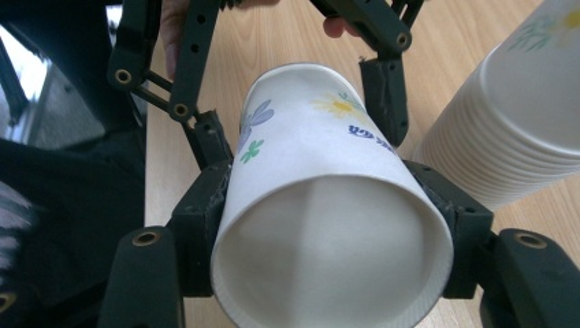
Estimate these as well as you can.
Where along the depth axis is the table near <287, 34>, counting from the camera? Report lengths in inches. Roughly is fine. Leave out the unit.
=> 12
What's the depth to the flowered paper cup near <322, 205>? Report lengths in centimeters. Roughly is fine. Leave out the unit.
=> 7
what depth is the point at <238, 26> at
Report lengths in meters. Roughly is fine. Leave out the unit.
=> 0.31
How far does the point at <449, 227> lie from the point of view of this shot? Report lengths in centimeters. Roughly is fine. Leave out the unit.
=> 7
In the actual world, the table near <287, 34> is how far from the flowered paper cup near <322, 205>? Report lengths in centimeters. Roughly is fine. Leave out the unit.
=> 27
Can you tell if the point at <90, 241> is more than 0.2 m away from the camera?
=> Yes
